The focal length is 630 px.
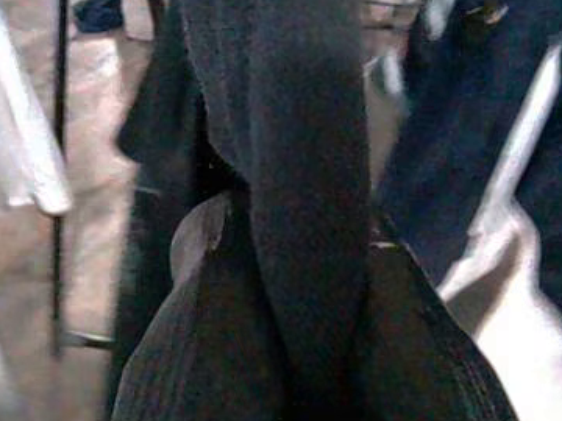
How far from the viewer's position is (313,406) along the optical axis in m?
0.063

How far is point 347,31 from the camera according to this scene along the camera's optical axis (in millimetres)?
60

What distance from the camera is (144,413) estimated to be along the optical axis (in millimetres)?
56

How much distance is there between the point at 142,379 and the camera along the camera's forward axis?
0.058 meters

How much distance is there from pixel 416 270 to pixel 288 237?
0.016 m

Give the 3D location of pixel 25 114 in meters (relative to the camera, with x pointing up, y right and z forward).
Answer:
(0.080, -0.213, 0.509)

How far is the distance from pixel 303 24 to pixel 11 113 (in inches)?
19.77

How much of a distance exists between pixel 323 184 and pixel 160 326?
0.070ft

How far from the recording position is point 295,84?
0.059 metres

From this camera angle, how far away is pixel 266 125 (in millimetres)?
61

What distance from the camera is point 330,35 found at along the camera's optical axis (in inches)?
2.34

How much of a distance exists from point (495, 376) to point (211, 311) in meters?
0.029

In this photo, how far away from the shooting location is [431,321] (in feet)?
0.207

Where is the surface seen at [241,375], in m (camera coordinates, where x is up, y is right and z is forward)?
(-0.015, -0.004, 0.057)

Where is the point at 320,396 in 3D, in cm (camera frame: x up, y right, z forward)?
(-1.8, 0.4, 6.3)

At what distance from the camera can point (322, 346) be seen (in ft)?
0.207
